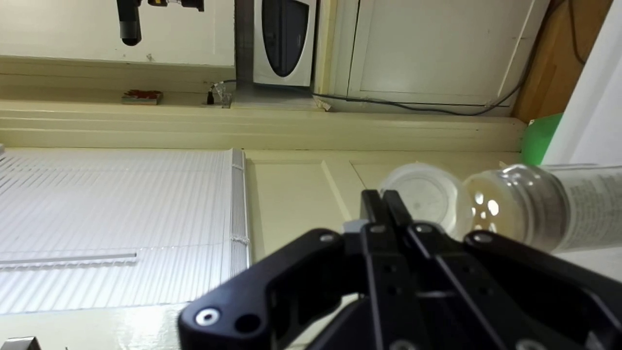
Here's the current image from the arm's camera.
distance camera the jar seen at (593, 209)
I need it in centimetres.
15.5 centimetres
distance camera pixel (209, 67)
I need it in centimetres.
154.8 centimetres
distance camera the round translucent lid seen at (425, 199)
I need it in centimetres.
18.6 centimetres
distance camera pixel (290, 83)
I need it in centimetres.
168.9 centimetres
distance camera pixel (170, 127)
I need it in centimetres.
132.5 centimetres
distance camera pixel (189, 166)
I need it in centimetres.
119.5 centimetres
